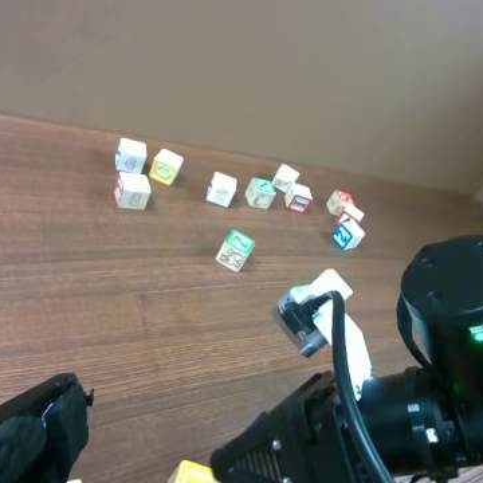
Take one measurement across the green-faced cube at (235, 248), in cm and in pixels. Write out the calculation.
Real size ≈ 4.3 cm
Edge pixels: (224, 266), (245, 235)
Apparent size = √((245 - 224)² + (266 - 235)²) = 37 px
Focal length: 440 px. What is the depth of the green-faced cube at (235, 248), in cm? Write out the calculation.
Depth = focal length · real size / apparent size = 440 · 4.3 / 37 = 51.1 cm
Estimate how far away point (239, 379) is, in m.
0.39
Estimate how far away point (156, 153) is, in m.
0.60
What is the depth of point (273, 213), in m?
0.62
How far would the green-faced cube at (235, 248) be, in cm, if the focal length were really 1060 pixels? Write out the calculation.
Depth = focal length · real size / apparent size = 1060 · 4.3 / 37 = 123.2 cm
